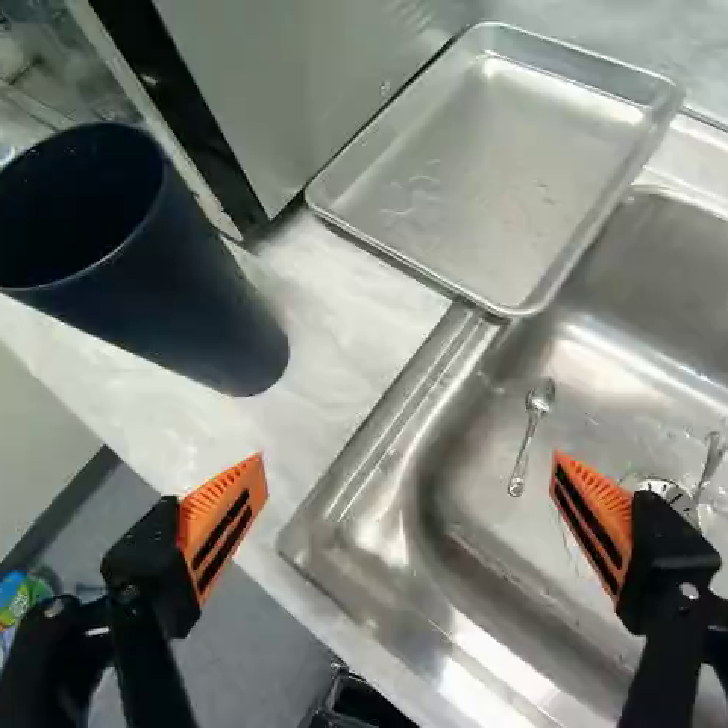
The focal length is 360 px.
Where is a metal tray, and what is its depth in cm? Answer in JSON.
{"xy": [487, 175], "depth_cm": 33.9}
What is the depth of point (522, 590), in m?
0.389
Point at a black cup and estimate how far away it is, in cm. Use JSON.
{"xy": [90, 231], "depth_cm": 18.6}
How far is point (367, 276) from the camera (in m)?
0.306
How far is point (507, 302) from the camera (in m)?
0.284
